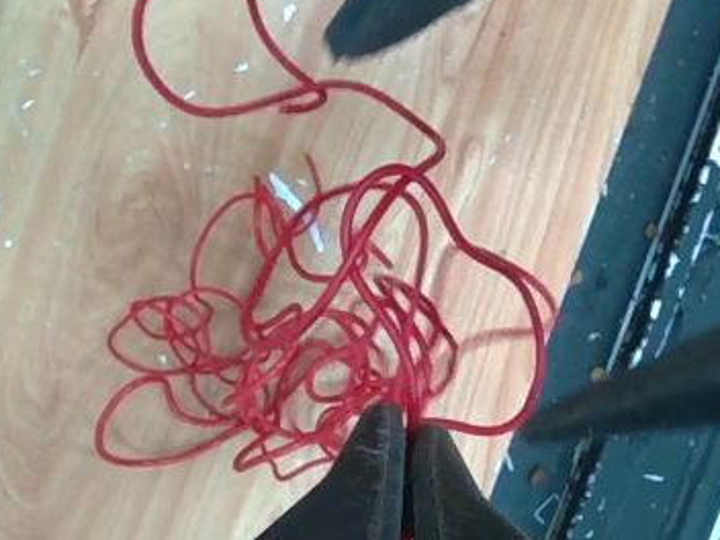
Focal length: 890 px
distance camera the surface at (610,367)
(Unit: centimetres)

36.3 cm

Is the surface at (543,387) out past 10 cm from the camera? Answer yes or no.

Yes

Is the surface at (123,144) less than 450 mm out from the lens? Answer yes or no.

Yes

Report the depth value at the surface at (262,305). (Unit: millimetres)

332 mm

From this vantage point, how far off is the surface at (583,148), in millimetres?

348 mm

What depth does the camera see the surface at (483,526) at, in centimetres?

9.2 cm

